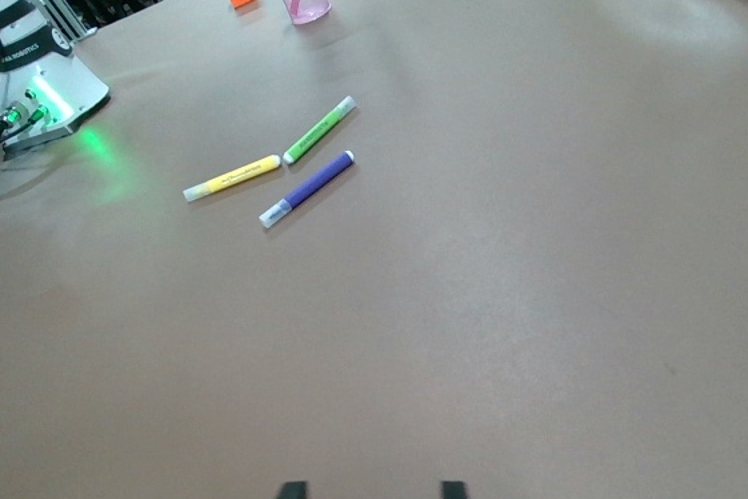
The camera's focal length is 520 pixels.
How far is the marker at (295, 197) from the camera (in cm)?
60.4
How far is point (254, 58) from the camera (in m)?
0.934
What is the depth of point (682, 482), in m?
0.289
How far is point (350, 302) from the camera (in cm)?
45.8
